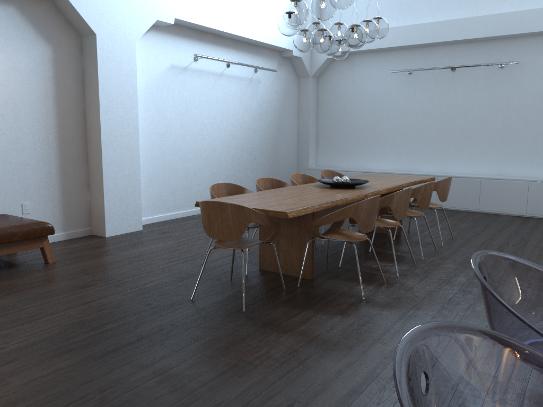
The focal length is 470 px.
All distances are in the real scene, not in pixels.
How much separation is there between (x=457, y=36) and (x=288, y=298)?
257 inches

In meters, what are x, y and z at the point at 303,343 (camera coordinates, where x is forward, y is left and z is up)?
(3.05, -0.21, -0.91)

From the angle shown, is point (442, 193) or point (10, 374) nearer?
point (10, 374)

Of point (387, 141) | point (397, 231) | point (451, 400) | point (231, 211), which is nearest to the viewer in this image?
point (451, 400)

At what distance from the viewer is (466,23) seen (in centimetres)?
813

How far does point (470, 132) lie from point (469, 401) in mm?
8550

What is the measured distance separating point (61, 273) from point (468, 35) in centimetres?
743

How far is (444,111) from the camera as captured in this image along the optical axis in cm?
879

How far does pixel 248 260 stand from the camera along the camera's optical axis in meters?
5.04

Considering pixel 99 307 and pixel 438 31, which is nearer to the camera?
pixel 99 307

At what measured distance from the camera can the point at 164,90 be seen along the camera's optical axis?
710cm

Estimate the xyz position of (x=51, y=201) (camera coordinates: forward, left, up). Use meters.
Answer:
(5.79, 2.71, 0.02)

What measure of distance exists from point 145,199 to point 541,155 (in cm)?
657

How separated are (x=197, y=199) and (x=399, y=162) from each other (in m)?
4.15

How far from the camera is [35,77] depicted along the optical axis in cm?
550

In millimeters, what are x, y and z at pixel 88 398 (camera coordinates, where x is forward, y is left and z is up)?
(2402, 936, -998)

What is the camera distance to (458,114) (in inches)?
341

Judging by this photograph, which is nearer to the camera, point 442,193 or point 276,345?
point 276,345

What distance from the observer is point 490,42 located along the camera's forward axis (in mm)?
8214

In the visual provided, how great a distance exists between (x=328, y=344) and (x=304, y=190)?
223 cm

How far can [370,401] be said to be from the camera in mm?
2385

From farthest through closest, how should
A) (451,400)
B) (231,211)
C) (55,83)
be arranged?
(55,83) > (231,211) > (451,400)

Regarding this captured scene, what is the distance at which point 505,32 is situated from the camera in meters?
7.80
